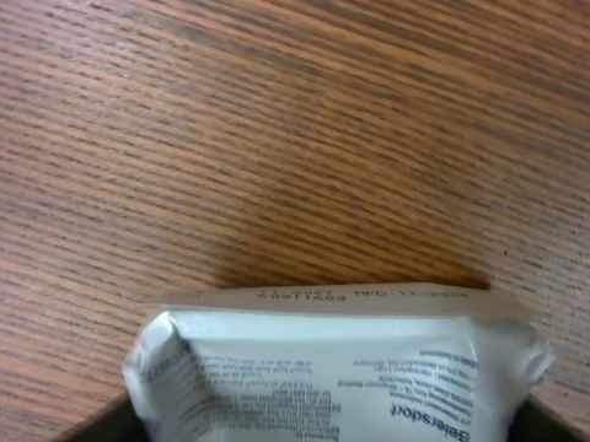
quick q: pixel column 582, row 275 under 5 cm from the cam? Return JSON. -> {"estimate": false}
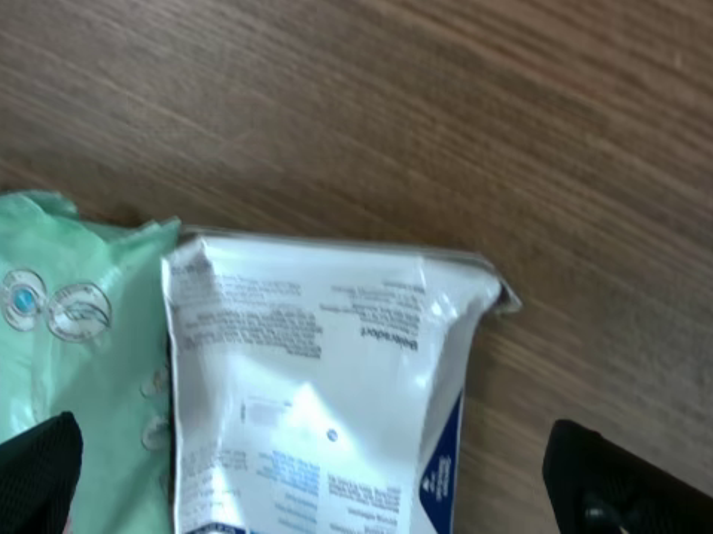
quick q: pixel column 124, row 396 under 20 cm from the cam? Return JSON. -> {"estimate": true}
